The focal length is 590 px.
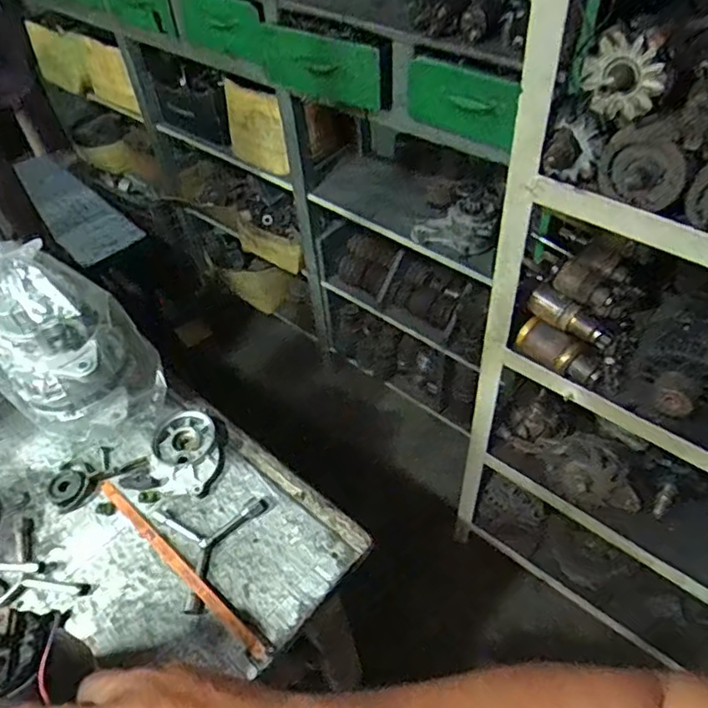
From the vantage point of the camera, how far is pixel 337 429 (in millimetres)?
2125

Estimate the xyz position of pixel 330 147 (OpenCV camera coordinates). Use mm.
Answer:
(-63, -545, 1551)

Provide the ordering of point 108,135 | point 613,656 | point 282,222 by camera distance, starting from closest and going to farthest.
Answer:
point 613,656 → point 282,222 → point 108,135

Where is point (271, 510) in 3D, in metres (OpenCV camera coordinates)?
(-0.099, 0.188, 0.705)

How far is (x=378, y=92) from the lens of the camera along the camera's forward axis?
1.055 m

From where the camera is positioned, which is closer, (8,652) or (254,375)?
(8,652)

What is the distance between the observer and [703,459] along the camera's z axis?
837mm

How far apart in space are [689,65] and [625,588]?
108.3 centimetres

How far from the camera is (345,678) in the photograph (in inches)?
41.75

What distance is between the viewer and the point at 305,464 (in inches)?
89.08

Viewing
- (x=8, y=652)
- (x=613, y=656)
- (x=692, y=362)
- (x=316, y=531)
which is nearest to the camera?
(x=8, y=652)

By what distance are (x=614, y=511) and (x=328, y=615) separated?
565 millimetres

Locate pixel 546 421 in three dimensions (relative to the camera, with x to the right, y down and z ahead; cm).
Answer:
(37.9, 13.2, 115.7)

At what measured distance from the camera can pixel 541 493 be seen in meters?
1.189

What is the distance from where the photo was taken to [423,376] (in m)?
1.723

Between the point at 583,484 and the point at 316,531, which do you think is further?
the point at 583,484

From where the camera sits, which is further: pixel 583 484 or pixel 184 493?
pixel 583 484

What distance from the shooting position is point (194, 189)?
188.6 cm

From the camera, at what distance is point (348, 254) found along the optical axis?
160.4cm

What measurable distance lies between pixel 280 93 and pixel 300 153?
13.3cm

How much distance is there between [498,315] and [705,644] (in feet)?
2.837

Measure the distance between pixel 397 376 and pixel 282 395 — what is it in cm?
55.2

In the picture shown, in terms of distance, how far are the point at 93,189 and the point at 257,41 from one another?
120.9cm
